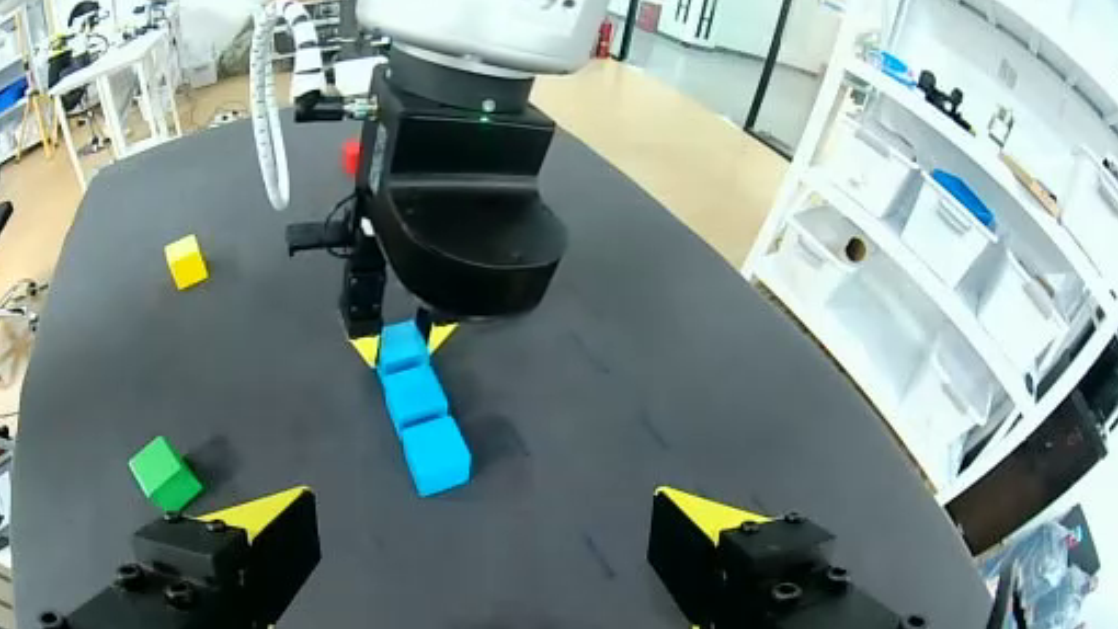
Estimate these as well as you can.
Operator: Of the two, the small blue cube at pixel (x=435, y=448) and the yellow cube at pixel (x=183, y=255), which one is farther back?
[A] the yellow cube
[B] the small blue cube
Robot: A
